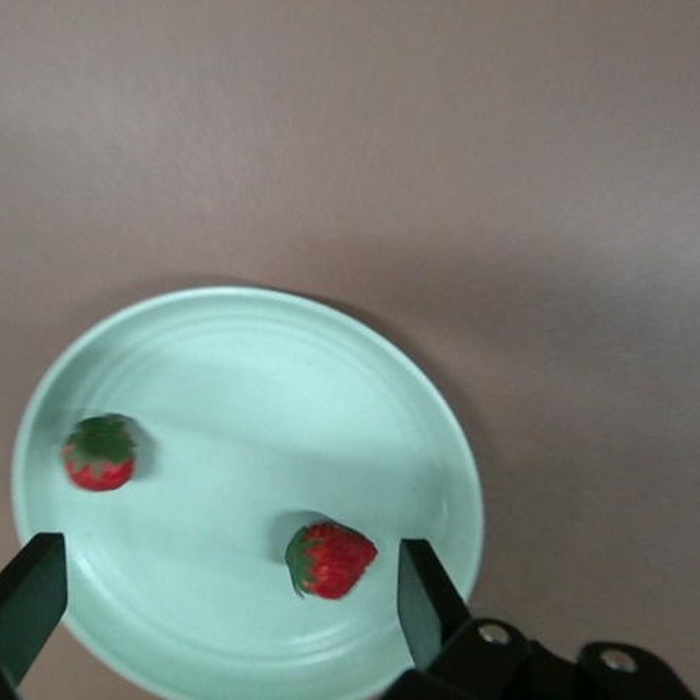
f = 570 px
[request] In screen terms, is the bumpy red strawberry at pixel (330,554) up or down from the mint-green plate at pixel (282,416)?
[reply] Down
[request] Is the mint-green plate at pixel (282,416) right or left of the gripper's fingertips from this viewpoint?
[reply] Right
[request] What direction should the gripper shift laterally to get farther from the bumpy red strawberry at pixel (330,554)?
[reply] Left
